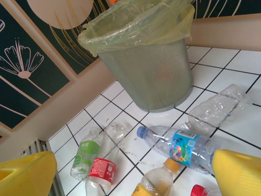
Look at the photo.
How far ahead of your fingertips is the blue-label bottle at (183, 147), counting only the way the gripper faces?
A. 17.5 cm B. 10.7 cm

A. 17.5 cm

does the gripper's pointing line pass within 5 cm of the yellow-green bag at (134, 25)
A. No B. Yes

A. No

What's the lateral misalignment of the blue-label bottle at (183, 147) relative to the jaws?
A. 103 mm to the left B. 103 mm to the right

B. 103 mm to the right

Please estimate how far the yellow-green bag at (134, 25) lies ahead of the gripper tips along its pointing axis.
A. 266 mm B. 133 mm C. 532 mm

A. 266 mm

